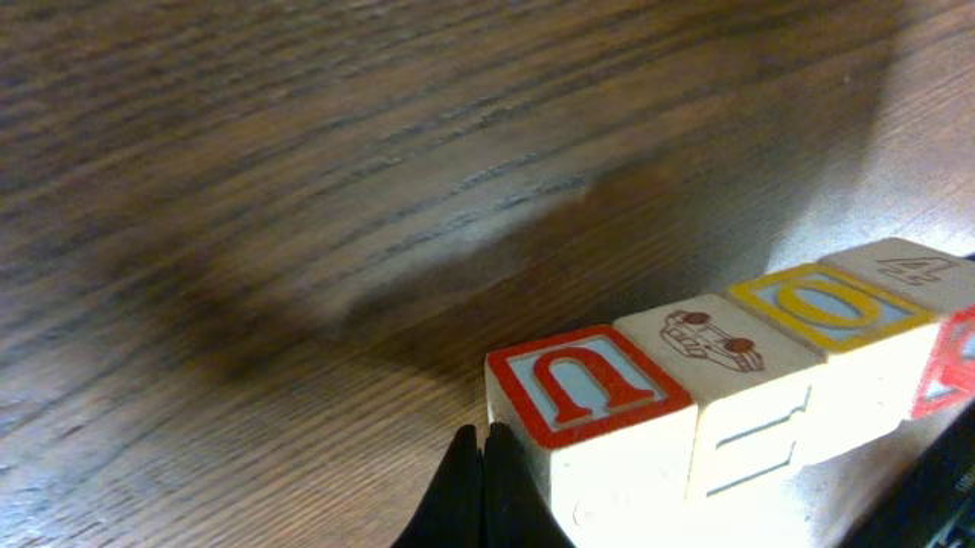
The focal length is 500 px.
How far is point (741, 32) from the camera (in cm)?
10.8
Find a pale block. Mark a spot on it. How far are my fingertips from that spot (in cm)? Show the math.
Where the fingertips would meet: pixel (484, 450), depth ≈ 9.5 cm
Pale block: pixel (747, 372), depth ≈ 8.9 cm
Forward = object depth − fingertip depth = 8.9 − 9.5 = -0.6 cm
Right of the fingertips ≈ 4.7 cm
Down from the fingertips ≈ -1.6 cm
Straight-line distance = √(forward² + right² + down²) = √((-0.6)² + 4.7² + (-1.6)²) = 5.0 cm
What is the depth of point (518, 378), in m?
0.092
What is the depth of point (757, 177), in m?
0.130
